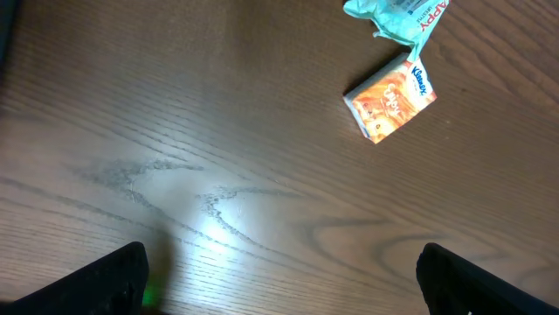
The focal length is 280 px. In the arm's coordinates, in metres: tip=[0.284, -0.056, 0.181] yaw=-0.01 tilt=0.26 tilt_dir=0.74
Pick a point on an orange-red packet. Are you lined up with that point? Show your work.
Orange-red packet: at (385, 101)
Where the gripper would land: (243, 138)
Error right in the image: about 0.128 m
Error up in the image: about 0.037 m
Image right, in the arm's axes = (cos(yaw), sin(yaw)) = (cos(-0.01), sin(-0.01)) = (1.000, -0.010)
Image up, in the arm's axes = (-sin(yaw), cos(yaw)) = (0.010, 1.000)
Move = error right * image right + error up * image up = 0.128 * (1.000, -0.010) + 0.037 * (0.010, 1.000) = (0.128, 0.036) m
New position = tip + move = (0.284, -0.056) + (0.128, 0.036) = (0.412, -0.020) m
Length of the move = sqrt(0.128^2 + 0.036^2) = 0.133 m
Lined up (within 0.02 m)? 0.133 >= 0.02, so no
